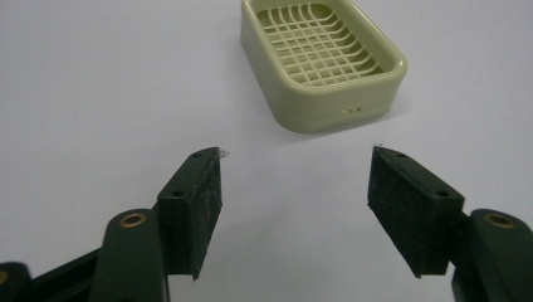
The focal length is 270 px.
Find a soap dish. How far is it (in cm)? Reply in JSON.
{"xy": [328, 64], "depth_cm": 19.4}
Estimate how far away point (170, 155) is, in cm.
16.1
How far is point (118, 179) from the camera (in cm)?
15.1
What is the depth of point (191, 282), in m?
0.123
